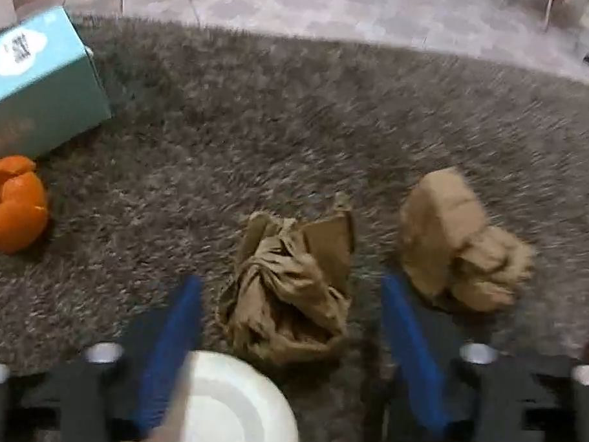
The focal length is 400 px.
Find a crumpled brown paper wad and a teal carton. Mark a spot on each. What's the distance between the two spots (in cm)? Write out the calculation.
Crumpled brown paper wad: at (288, 291), depth ≈ 10.5 cm
Teal carton: at (10, 84), depth ≈ 15.6 cm
Difference across the image ≈ 15.4 cm
Depth difference = 15.6 − 10.5 = 5.1 cm
Total distance = √(difference across the image² + depth difference²) = √(15.4² + 5.1²) = 16.2 cm
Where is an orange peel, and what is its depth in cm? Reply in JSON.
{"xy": [7, 210], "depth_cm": 13.6}
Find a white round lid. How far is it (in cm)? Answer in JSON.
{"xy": [224, 440], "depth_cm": 9.6}
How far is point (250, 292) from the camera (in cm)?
11.2
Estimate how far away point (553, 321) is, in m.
0.134
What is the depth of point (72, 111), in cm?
18.0
